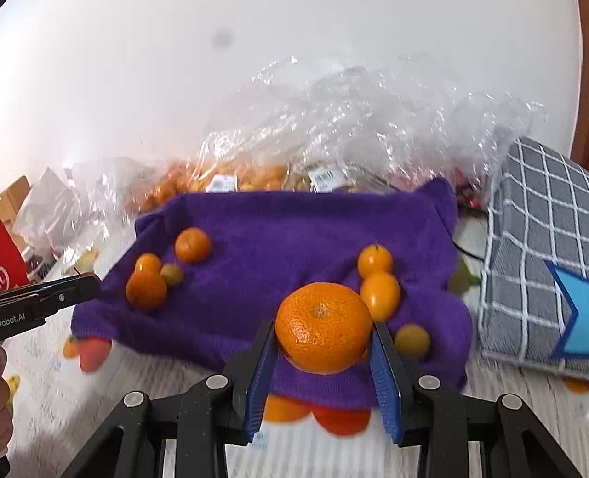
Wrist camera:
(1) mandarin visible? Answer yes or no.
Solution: Yes
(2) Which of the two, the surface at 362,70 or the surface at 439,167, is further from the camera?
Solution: The surface at 362,70
